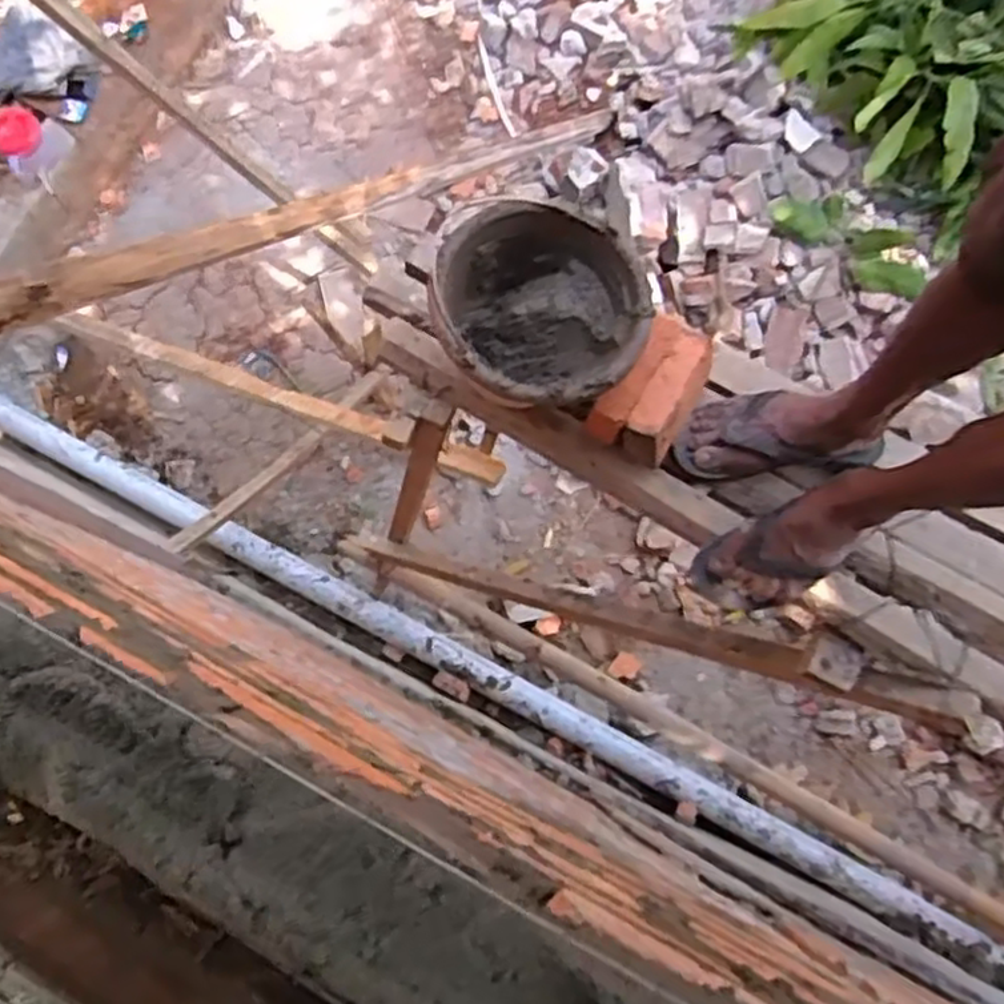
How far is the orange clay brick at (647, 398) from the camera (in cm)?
109.1
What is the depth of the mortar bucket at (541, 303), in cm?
105.1
